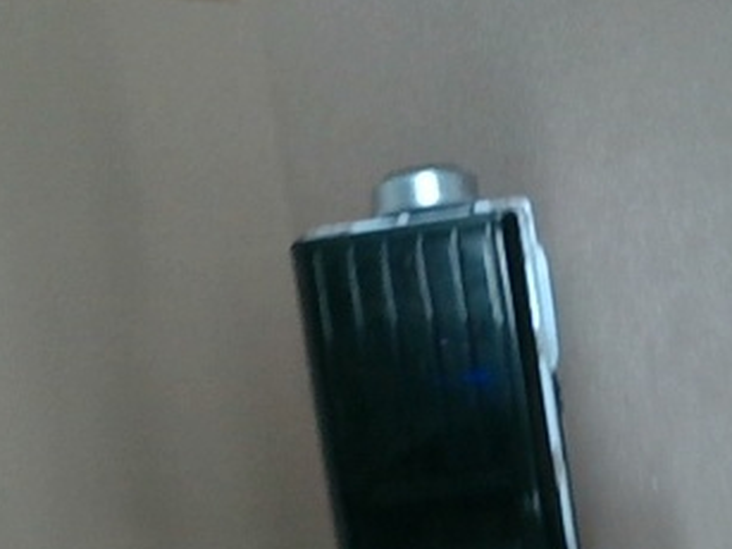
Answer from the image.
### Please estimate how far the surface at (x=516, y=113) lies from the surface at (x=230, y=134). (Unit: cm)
Around 6.9 centimeters, point to point.

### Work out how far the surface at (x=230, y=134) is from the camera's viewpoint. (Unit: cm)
It's roughly 23.5 centimeters from the lens.

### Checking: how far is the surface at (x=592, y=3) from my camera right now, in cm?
Roughly 22.4 centimeters.

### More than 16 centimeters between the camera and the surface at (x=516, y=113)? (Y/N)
Y

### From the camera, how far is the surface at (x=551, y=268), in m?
The surface at (x=551, y=268) sits about 0.221 meters away.

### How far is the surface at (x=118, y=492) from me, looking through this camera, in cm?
Estimated at 23.4 centimeters.

